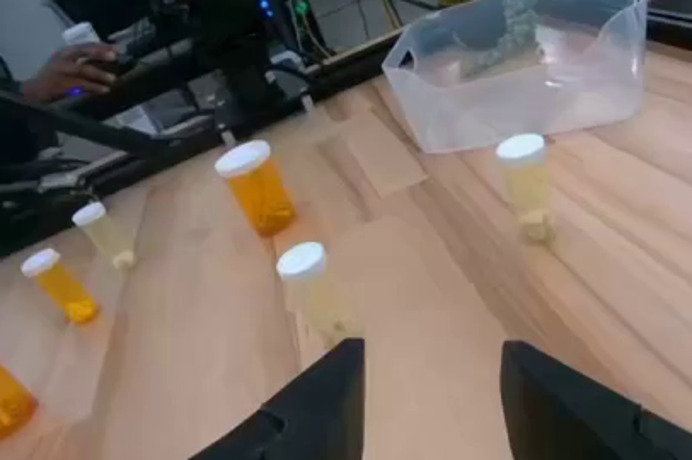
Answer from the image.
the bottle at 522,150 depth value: 30 centimetres
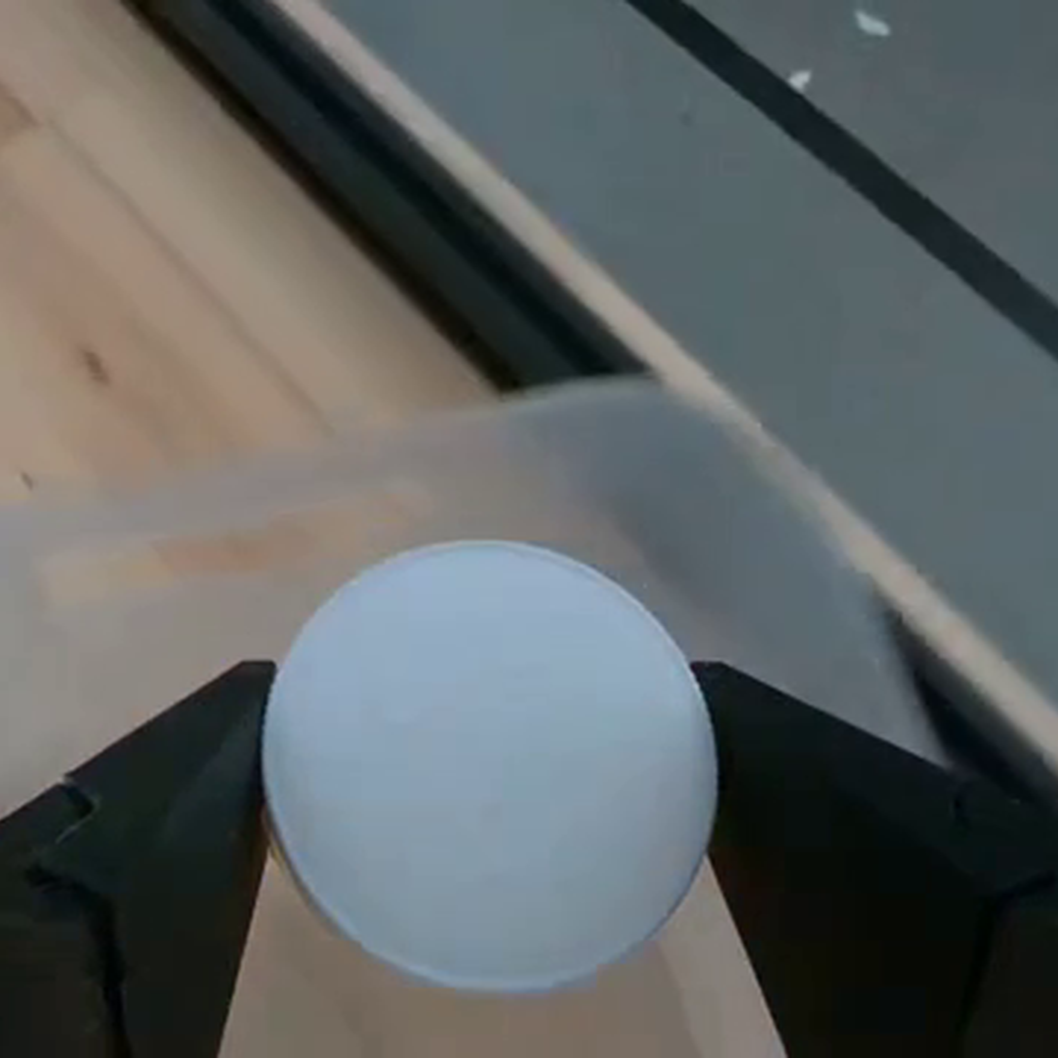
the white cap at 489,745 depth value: 9 centimetres
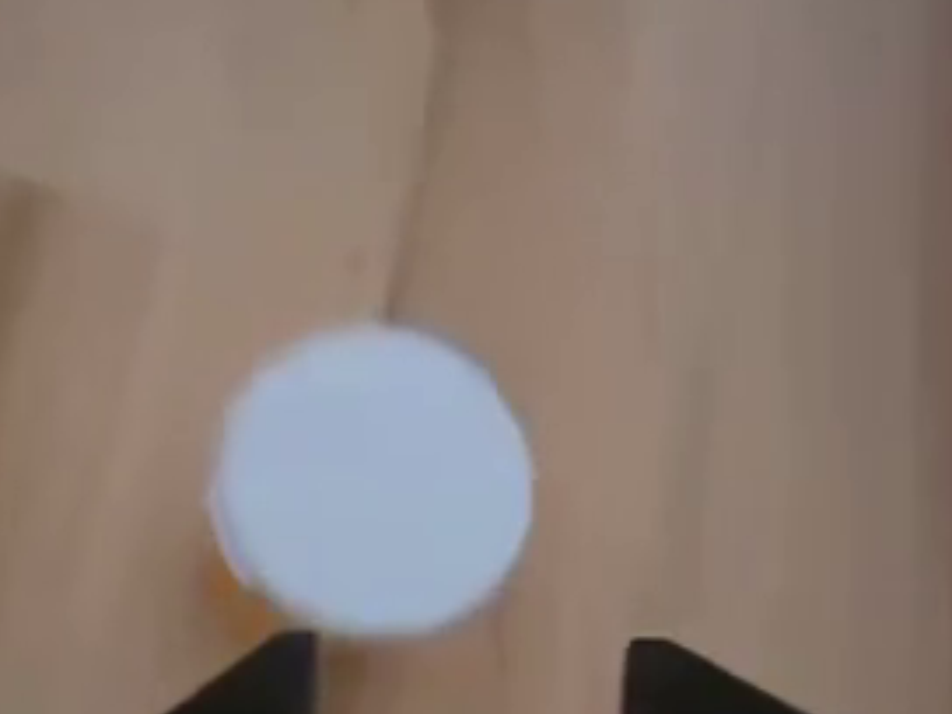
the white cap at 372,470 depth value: 16 centimetres
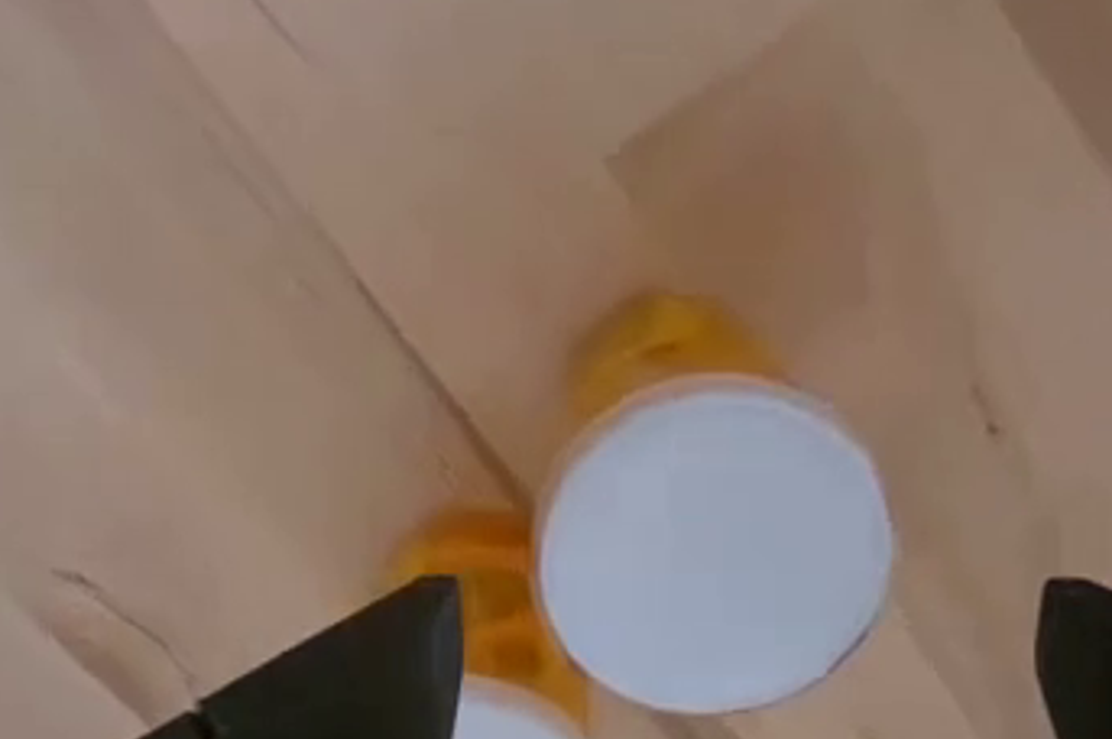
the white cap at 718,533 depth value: 13 centimetres
